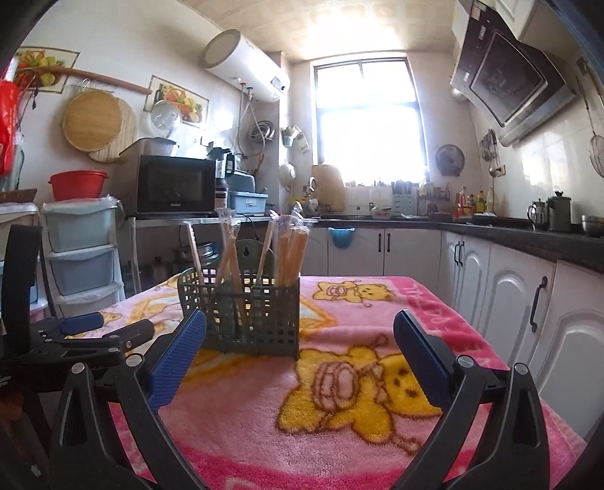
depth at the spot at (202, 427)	6.3 inches.
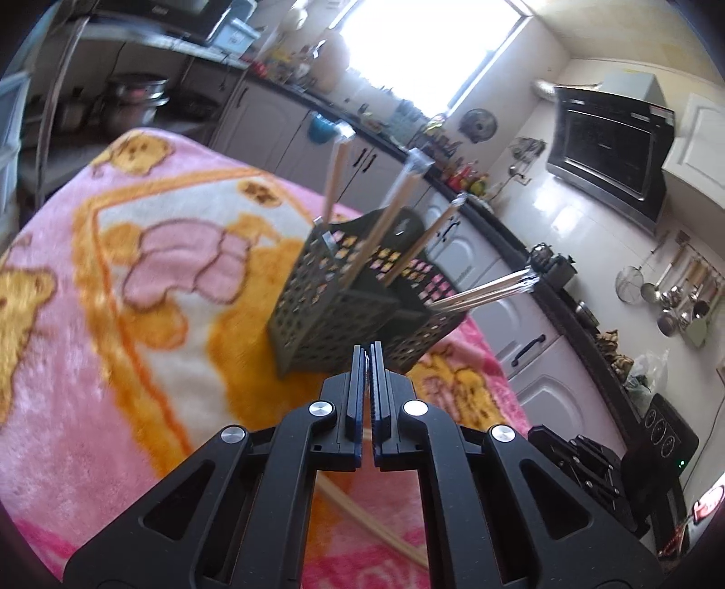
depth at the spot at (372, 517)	6.6 inches.
